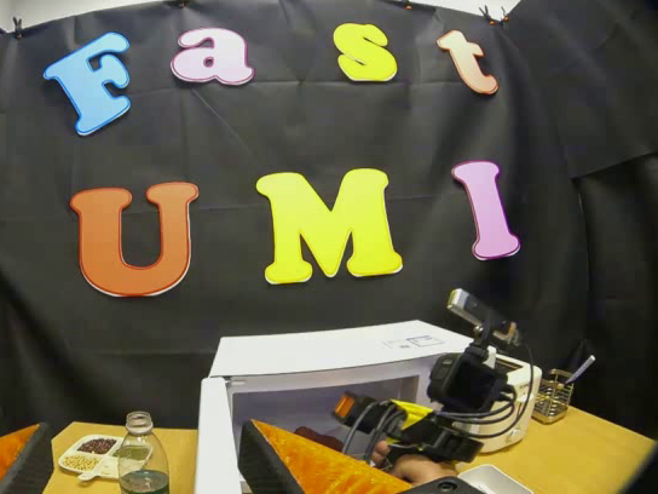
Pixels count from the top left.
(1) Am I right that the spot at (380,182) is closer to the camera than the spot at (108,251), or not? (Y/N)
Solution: N.
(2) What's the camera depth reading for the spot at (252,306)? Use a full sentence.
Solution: The estimated depth of the spot at (252,306) from the camera is 0.882 meters.
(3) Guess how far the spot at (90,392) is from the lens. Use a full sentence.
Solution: Looking through the camera, the spot at (90,392) is about 0.746 meters away.
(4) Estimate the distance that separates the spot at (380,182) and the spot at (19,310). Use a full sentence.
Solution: distance from the spot at (380,182) to the spot at (19,310) is roughly 1.006 meters
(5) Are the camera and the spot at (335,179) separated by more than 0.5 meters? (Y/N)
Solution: Y.
